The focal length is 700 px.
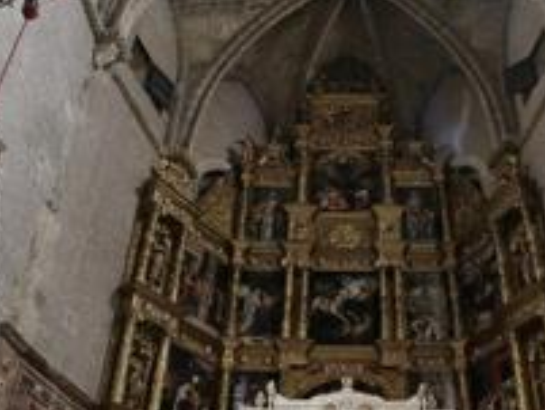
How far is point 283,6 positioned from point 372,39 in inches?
108

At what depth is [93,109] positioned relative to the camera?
13.6 metres

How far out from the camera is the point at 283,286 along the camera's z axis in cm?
1659

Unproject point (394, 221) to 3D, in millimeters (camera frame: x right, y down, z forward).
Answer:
(3118, 461, 17324)

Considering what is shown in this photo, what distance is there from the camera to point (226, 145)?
19141mm

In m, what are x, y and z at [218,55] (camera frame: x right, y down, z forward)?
(-1.29, -3.72, 18.76)

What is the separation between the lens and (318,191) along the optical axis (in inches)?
731

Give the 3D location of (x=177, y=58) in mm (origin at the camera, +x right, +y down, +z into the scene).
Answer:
(-2291, -3585, 18565)

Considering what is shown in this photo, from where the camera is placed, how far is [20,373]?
1031cm

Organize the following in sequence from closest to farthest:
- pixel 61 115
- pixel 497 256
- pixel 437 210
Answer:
pixel 61 115, pixel 497 256, pixel 437 210

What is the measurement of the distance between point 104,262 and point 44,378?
3091 mm

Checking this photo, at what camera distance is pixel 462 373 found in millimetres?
14354

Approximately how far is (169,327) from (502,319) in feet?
22.2

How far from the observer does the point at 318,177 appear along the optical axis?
18921 mm

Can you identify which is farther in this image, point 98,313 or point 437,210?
point 437,210

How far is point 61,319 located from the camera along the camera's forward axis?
11.7m

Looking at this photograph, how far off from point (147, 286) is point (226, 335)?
244 cm

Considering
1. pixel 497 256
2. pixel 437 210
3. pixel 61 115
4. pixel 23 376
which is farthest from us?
pixel 437 210

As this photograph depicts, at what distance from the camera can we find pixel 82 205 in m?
13.0

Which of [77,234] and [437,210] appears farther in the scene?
[437,210]

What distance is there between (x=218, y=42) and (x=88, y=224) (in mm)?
7801

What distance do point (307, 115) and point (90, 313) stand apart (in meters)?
9.62
